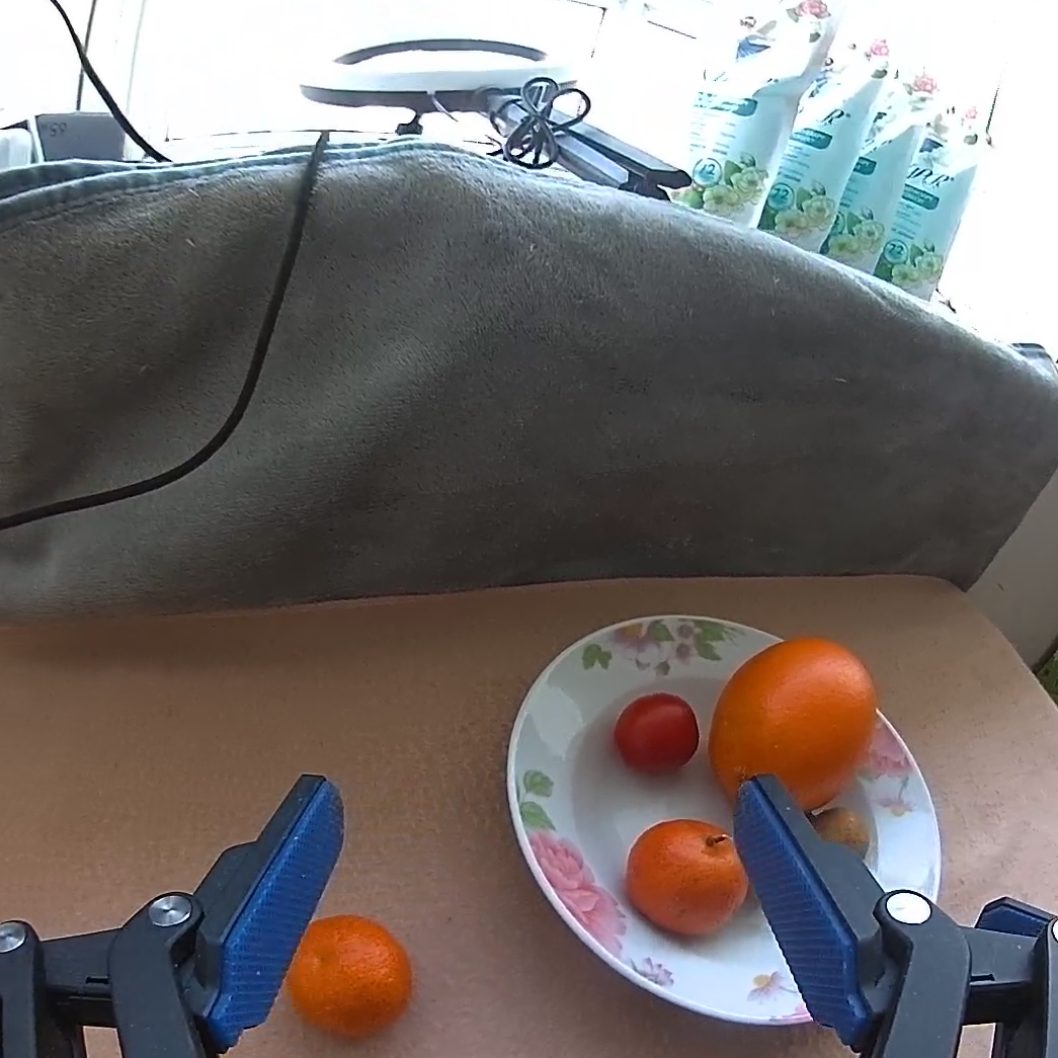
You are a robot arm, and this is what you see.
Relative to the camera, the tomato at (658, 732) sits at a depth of twenty-three centimetres.
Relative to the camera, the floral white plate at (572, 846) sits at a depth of nineteen centimetres.
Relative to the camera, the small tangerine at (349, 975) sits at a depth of fourteen centimetres.
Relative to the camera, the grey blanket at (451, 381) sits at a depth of twenty centimetres.
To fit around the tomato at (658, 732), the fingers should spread three centimetres.
